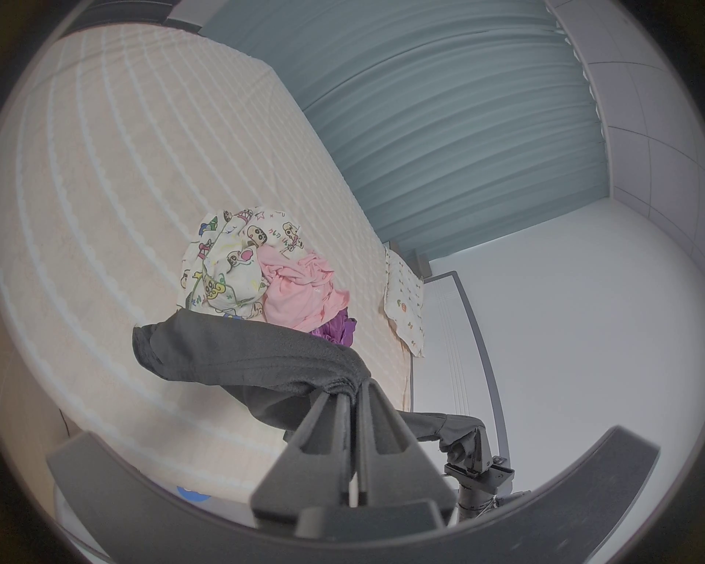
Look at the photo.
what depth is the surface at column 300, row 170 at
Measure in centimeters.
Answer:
Depth: 67.8 centimeters.
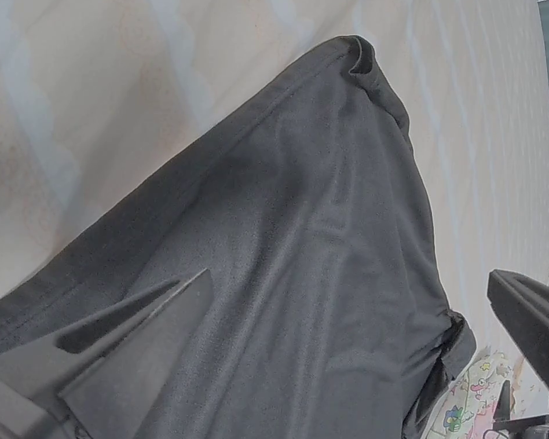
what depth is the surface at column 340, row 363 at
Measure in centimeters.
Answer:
Depth: 25.4 centimeters.
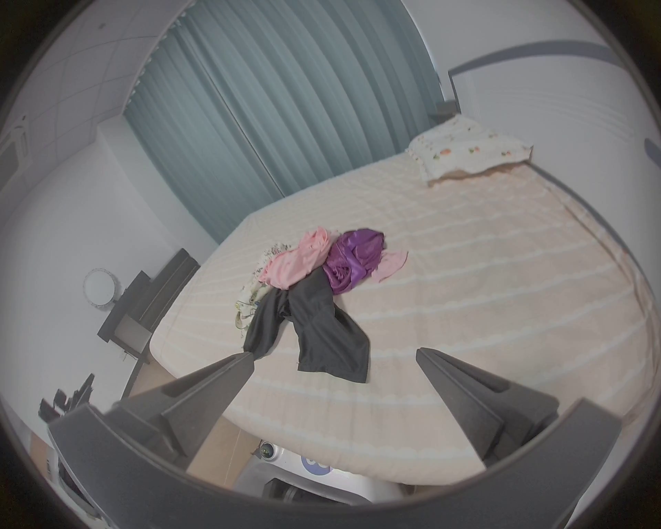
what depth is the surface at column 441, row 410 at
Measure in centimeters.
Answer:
Depth: 17.5 centimeters.
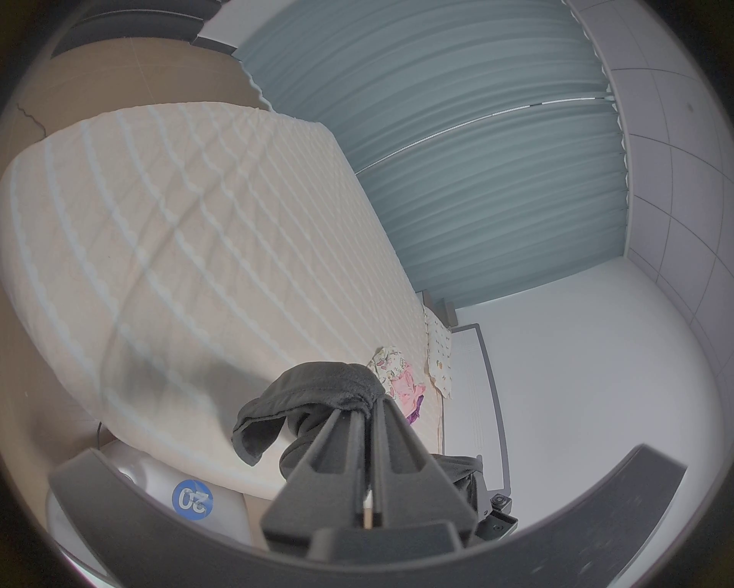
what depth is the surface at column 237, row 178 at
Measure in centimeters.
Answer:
Depth: 36.3 centimeters.
